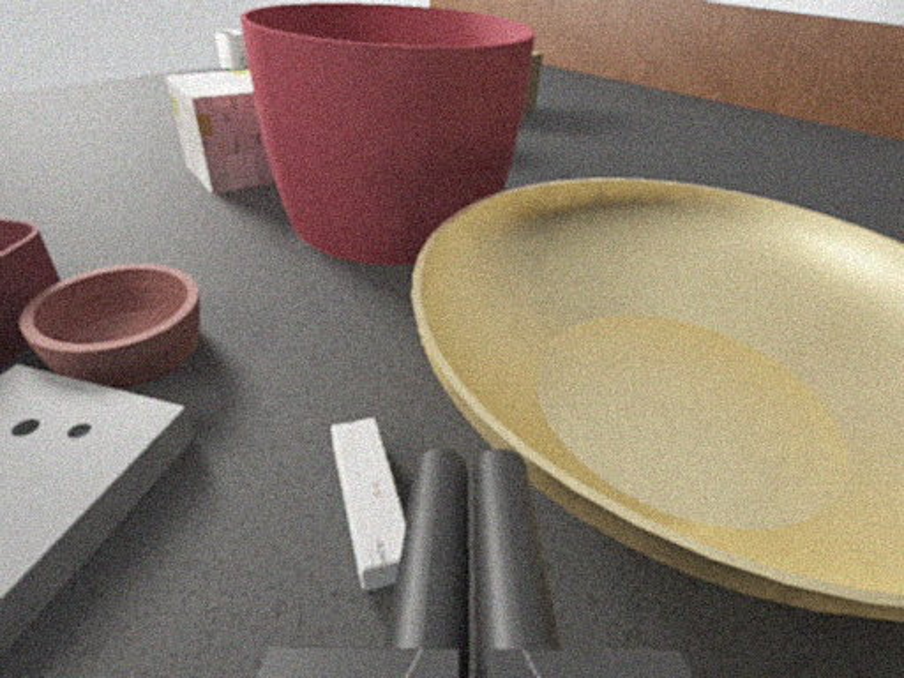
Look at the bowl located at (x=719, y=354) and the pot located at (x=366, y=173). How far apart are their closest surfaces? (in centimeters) About 4.0cm.
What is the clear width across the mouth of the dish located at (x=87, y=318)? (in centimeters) About 6.5cm.
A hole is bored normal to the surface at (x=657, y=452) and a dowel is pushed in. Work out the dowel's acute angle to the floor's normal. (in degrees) About 0°.
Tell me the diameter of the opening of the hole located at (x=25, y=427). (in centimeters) About 1.0cm.
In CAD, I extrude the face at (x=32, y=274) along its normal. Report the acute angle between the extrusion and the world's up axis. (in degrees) About 90°.
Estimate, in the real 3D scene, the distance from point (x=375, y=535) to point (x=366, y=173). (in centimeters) About 20.4cm.
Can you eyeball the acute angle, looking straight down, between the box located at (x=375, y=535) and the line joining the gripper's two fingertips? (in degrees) About 71°.
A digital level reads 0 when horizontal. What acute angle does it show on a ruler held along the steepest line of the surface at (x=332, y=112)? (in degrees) About 88°.
